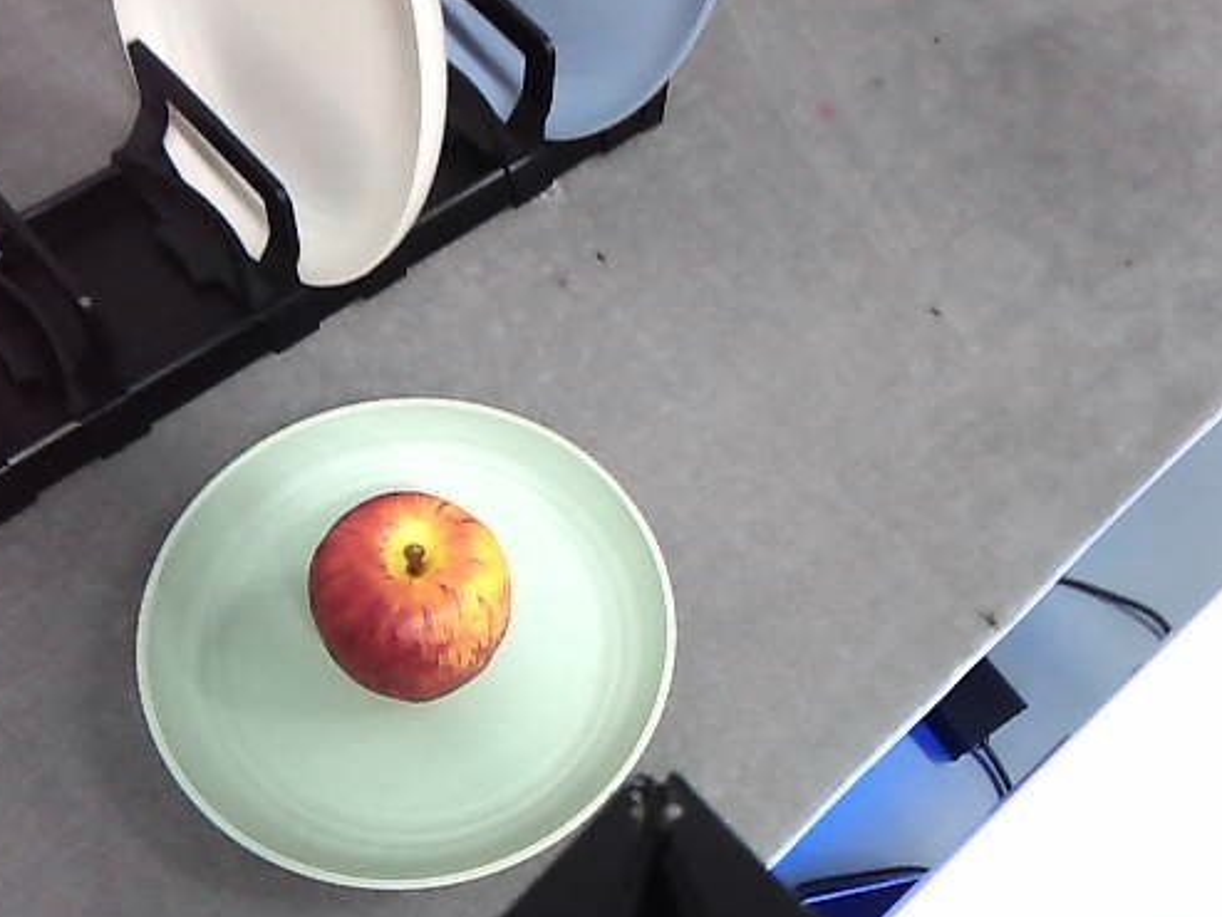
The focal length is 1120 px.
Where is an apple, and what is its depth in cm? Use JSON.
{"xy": [407, 578], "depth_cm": 39.4}
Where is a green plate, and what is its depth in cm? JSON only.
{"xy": [358, 789], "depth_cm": 42.2}
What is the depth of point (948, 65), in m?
0.618
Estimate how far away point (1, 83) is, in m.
0.540
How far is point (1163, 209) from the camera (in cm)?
59.7
